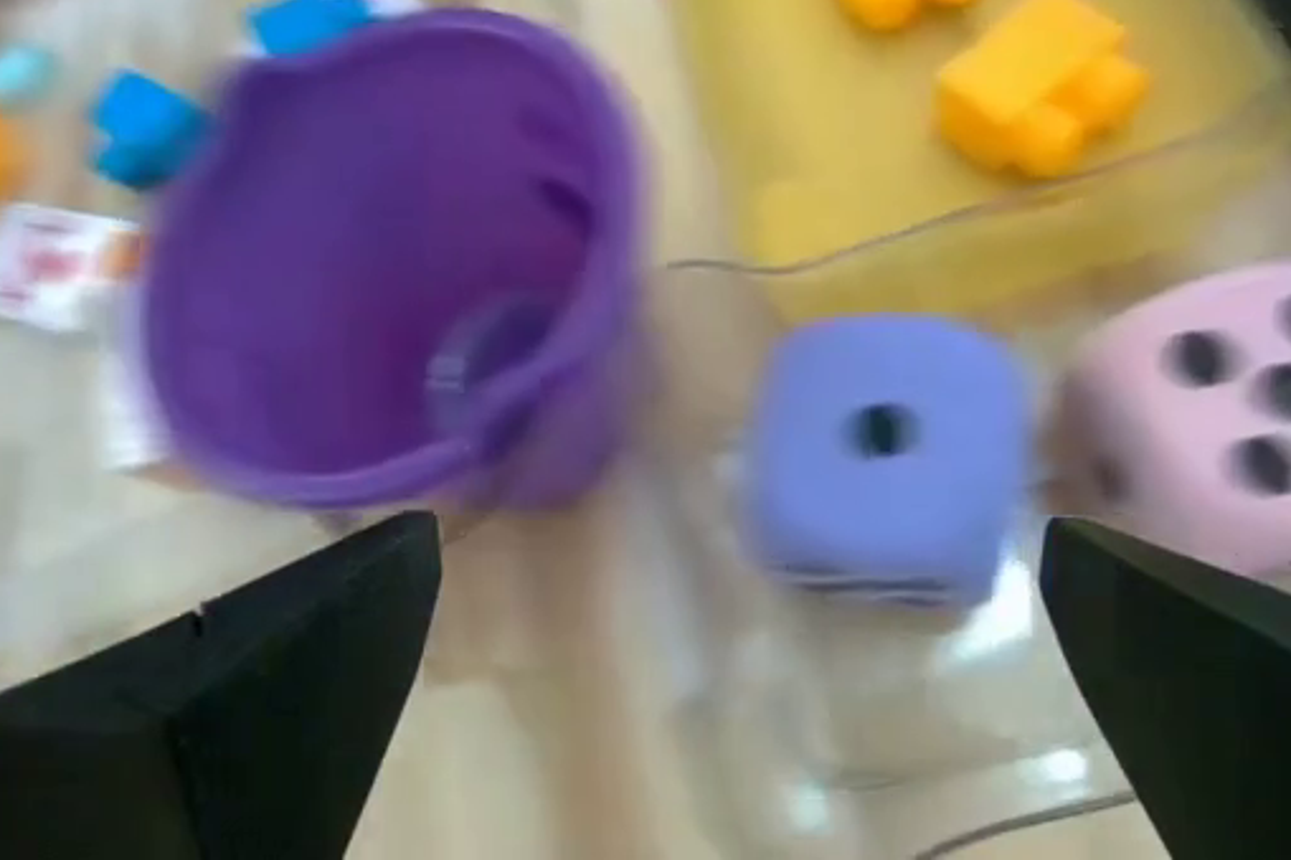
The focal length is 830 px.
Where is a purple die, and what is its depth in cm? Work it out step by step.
Location: (888, 432)
Opposite edges: (750, 438), (1026, 472)
Span in pixels = √((1026 - 750)² + (472 - 438)²) = 278 px
Actual span ≈ 7.8 cm
Depth = focal length × actual span / span in pixels = 830 × 7.8 / 278 = 23.3 cm
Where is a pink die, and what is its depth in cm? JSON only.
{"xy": [1266, 407], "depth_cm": 21.8}
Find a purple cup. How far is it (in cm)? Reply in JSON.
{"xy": [404, 191], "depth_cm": 32.2}
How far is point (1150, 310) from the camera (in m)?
0.237
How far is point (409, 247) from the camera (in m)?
0.339
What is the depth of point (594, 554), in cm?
33.3
